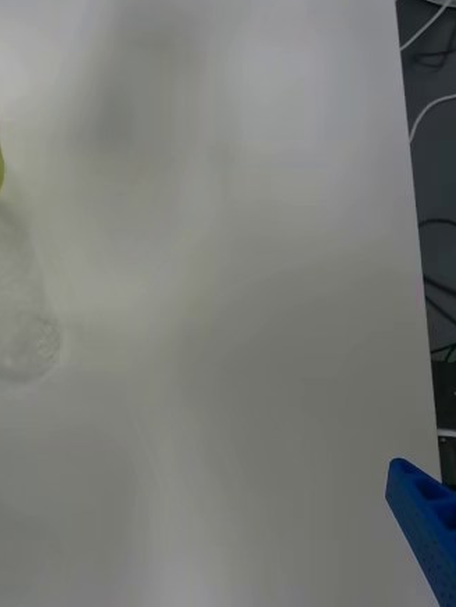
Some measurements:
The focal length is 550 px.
**What's the depth to the spot at pixel <103, 114>? Roughly is fine. Spell it out.**
Twenty-five inches

**Quick one: depth of the spot at pixel <141, 397>? Roughly is fine. Spell it out.**
Eighteen inches

**I'd like the distance from the camera to the spot at pixel <275, 279>. Roughly is fine. Spell it out.**
Twenty-one inches

**What's the distance from my viewpoint to the spot at pixel <113, 493>? Roughly is fine. Spell it out.**
Sixteen inches

**In this image, is the spot at pixel <117, 15> over 46 inches away from the camera?**
No

